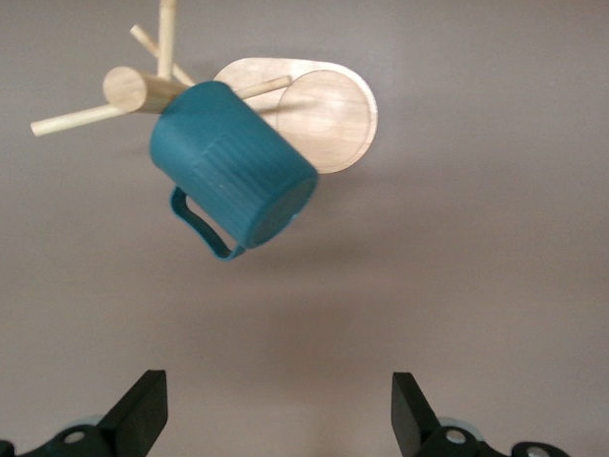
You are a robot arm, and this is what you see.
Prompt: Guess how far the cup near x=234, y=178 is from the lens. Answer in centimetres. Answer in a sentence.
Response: I'd estimate 24 cm.

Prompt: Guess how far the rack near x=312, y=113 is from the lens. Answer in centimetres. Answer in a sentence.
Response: I'd estimate 49 cm.

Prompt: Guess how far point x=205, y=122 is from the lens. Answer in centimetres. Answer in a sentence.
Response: I'd estimate 24 cm.

